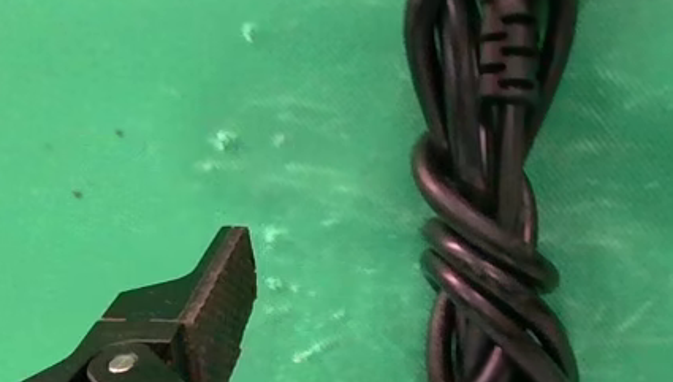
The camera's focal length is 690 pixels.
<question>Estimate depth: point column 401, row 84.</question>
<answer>Point column 401, row 84 has a depth from the camera of 7.2 inches.</answer>
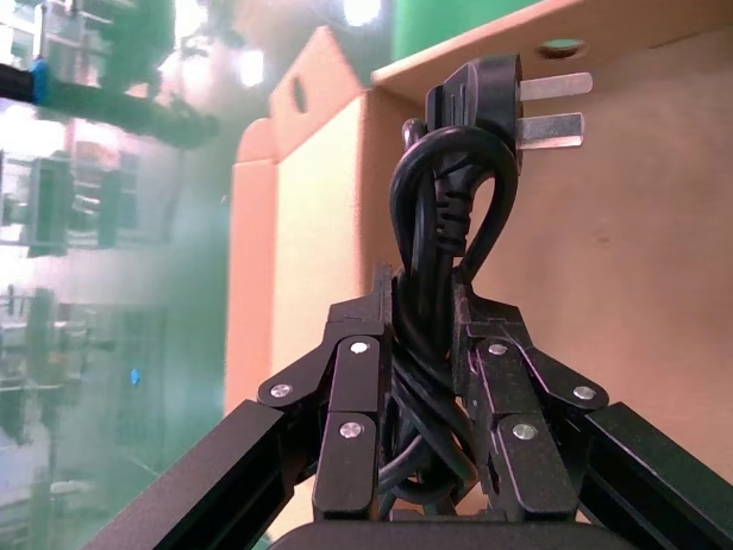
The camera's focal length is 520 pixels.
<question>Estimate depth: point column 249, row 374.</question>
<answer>Point column 249, row 374 has a depth from the camera of 16.1 inches.</answer>
